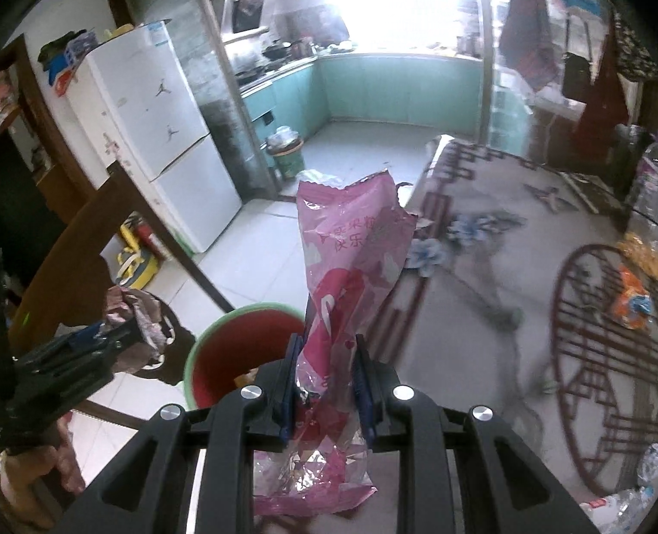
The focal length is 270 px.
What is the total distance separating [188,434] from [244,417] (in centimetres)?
1.9

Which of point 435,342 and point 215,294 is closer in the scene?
point 435,342

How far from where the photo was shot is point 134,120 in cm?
87.2

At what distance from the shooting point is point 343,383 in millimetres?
88

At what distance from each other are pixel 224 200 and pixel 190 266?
1.272 meters

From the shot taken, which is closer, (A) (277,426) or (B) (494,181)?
(A) (277,426)

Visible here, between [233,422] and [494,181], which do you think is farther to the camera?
[494,181]

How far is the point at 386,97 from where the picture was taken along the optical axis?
2103mm

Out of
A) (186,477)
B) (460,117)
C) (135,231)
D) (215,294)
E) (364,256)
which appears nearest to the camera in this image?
(186,477)

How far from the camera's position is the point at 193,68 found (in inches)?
43.43

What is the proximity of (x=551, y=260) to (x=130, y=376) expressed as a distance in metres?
1.775

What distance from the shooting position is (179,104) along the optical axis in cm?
106.3

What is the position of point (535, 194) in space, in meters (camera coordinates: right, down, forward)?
(0.398, -0.145, 0.380)

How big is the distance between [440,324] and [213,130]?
180.3cm

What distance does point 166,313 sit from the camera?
0.453 meters

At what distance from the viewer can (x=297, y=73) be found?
183.6cm

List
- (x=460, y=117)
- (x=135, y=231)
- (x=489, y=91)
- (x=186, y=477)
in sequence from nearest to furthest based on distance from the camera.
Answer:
(x=186, y=477) → (x=489, y=91) → (x=135, y=231) → (x=460, y=117)

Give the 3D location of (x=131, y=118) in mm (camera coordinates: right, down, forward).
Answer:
(-940, -732, 853)

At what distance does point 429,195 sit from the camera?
411mm

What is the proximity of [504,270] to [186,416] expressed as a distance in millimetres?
368

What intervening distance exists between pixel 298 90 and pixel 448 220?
218.9cm

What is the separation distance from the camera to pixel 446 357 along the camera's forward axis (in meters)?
0.250

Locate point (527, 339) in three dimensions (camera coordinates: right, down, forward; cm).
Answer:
(23.3, 8.2, 23.7)
